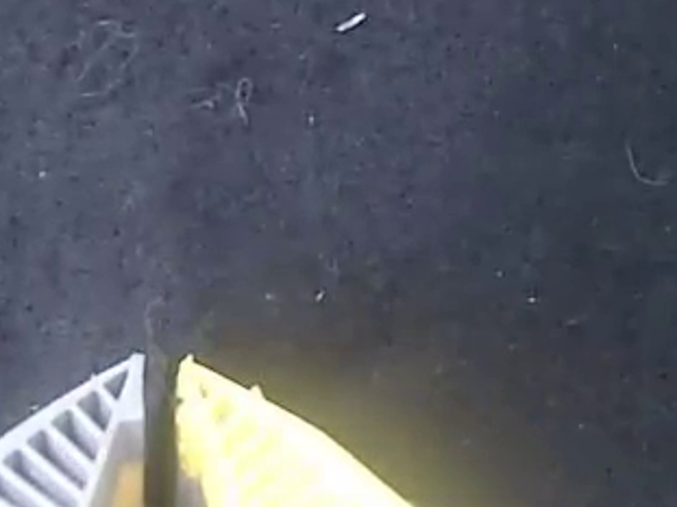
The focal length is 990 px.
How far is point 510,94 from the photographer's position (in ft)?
0.470

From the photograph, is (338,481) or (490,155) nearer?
(338,481)

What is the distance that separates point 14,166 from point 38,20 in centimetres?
2.2

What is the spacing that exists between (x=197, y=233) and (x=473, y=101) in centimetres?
4.4

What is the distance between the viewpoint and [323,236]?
14.0 cm

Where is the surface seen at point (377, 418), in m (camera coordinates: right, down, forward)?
(0.005, 0.023, 0.137)

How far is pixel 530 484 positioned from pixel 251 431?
0.151 feet

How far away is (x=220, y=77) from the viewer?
0.464 ft

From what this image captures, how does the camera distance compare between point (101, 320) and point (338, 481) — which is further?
point (101, 320)

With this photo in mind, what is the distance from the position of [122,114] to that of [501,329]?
0.061 m

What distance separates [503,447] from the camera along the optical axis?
138 millimetres

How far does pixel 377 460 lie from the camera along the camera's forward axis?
137 millimetres

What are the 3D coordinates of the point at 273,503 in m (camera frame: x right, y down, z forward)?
(-0.007, 0.025, 0.100)

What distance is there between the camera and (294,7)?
0.143 meters

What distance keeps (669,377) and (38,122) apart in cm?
9.5

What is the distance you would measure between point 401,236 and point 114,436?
2.06 inches

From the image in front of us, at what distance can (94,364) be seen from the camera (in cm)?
13.6

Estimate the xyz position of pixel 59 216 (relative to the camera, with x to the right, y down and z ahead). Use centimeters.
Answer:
(-4.0, -0.5, 13.8)

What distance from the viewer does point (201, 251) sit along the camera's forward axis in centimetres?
13.9

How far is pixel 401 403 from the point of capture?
0.138 meters

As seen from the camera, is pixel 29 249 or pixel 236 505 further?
pixel 29 249
